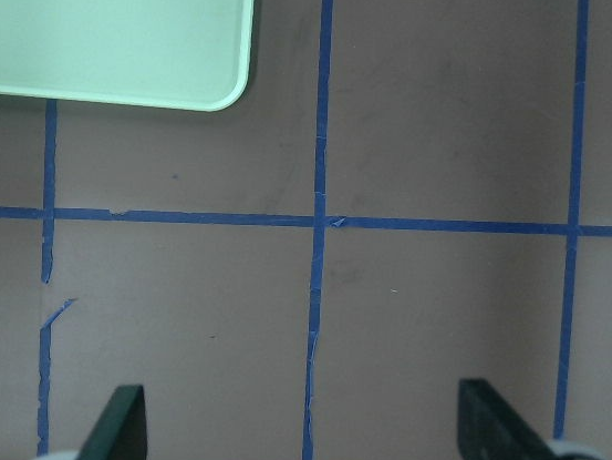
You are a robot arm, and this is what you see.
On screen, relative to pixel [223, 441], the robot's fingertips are higher.
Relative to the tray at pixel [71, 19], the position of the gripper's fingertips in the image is lower.
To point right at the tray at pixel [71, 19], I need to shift 181 millimeters to the left and 193 millimeters up.
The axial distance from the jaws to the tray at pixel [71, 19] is 311 millimeters.
